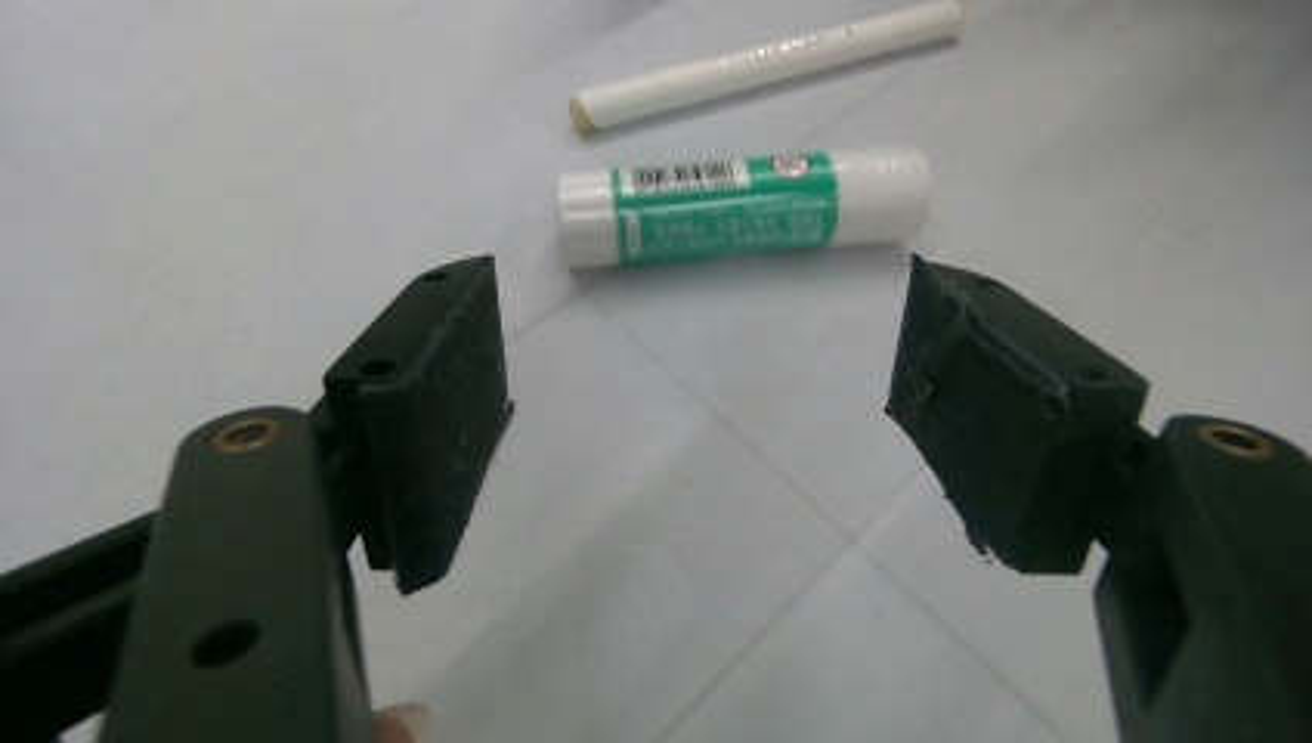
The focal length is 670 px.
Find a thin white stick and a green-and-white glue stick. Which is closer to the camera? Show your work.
Thin white stick: at (765, 63), depth ≈ 21.9 cm
Green-and-white glue stick: at (744, 205), depth ≈ 16.9 cm
Compare the depths: 16.9 < 21.9
Answer: green-and-white glue stick
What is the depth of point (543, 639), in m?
0.135
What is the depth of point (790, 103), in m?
0.223
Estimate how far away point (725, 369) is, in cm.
16.9
